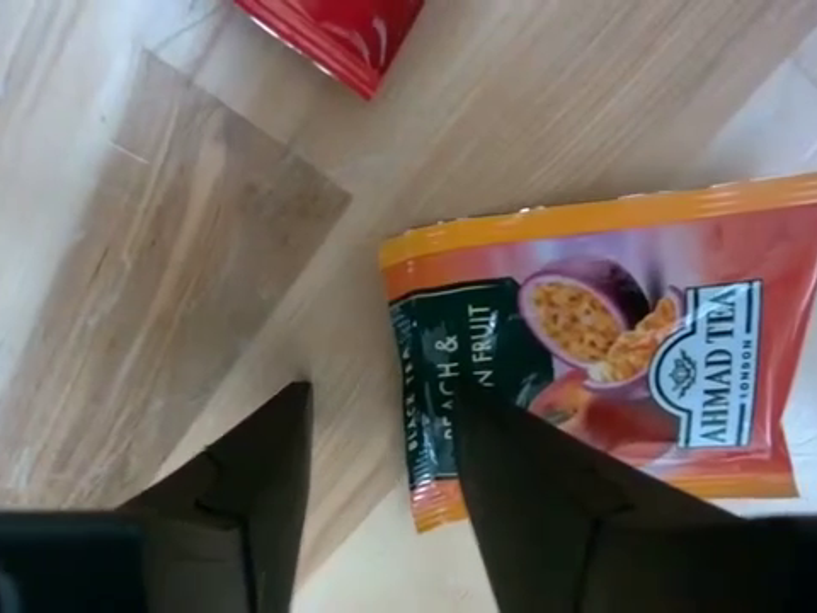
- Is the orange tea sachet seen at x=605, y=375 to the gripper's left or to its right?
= right
